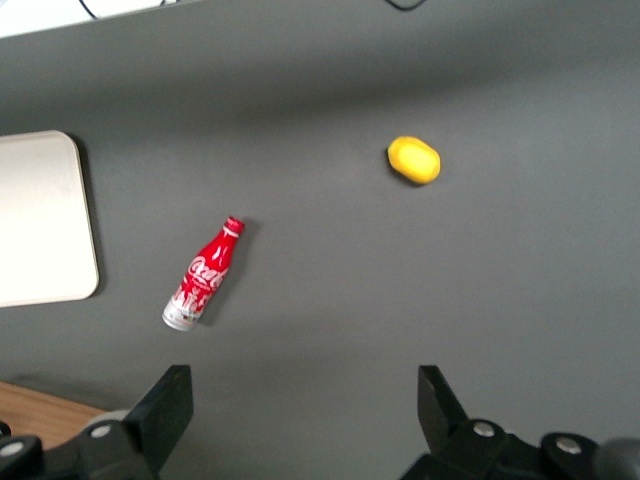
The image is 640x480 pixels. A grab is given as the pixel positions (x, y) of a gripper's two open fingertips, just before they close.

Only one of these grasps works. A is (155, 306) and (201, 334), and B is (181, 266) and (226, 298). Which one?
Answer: B

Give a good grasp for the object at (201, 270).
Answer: [[189, 260], [228, 285]]

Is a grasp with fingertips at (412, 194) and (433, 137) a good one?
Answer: Yes

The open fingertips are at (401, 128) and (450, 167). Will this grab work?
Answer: No

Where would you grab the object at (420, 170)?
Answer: [[397, 181], [427, 140]]

